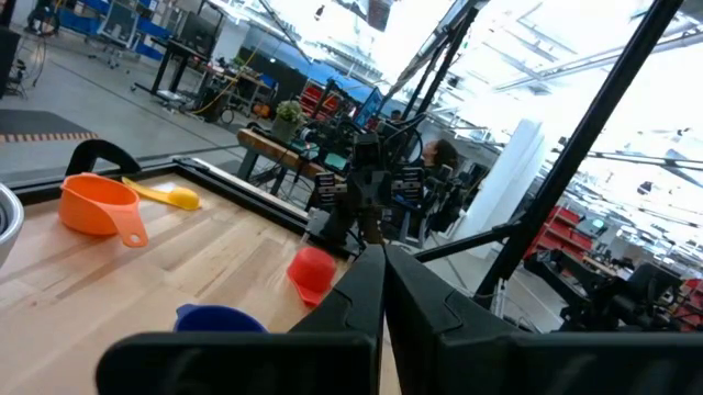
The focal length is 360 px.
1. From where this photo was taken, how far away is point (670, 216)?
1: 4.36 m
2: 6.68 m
1
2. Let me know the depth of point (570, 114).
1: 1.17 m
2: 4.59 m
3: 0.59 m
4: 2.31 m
2
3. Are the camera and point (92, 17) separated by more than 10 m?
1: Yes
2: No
2
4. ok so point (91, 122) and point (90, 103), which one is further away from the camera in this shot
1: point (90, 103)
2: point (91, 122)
1
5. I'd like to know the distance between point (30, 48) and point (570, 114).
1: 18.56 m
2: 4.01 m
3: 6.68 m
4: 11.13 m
3
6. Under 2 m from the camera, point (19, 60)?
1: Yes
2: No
2
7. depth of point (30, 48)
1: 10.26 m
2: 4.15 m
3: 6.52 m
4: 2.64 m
2
